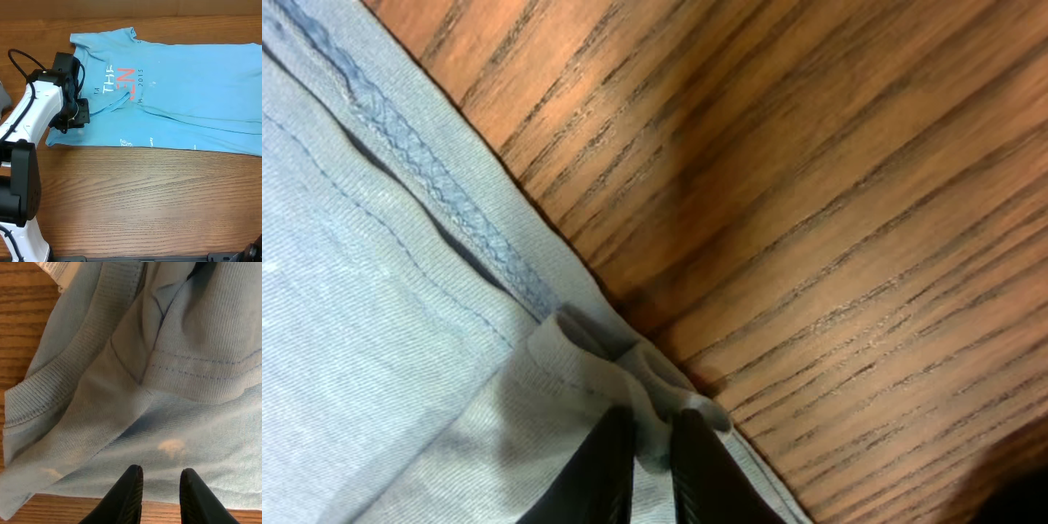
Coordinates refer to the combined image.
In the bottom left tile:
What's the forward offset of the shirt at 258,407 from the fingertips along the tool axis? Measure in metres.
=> Approx. 0.041 metres.
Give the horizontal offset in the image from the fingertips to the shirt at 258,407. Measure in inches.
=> Roughly 2.0 inches right for the shirt at 258,407.
